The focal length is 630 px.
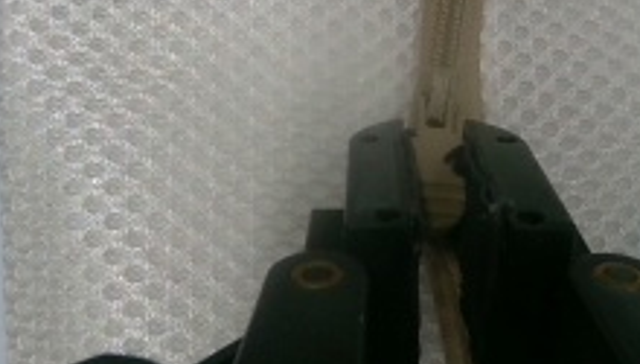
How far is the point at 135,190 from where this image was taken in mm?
118

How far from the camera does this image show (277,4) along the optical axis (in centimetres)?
11.8

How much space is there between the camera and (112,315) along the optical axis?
0.12m

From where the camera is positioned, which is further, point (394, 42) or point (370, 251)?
point (394, 42)

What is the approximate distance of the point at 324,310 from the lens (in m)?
0.06

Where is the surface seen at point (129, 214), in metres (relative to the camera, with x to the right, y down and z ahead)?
(-0.034, 0.006, 0.117)

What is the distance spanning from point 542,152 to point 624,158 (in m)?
0.02

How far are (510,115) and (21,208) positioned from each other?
0.09 m

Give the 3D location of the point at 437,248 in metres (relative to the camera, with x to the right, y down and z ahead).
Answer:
(0.018, 0.010, 0.095)

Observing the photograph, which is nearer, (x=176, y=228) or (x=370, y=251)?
(x=370, y=251)

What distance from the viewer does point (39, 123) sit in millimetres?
117

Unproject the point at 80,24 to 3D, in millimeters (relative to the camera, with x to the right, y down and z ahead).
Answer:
(-43, -29, 116)

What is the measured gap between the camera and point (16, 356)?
11.9 cm

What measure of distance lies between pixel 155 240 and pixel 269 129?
0.03 m

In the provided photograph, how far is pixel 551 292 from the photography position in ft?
0.23

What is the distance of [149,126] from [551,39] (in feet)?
0.26

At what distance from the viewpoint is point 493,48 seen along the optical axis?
0.347ft

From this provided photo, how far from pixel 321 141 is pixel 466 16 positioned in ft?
0.12

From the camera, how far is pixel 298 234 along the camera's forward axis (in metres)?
0.12

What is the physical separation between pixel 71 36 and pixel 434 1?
66 mm
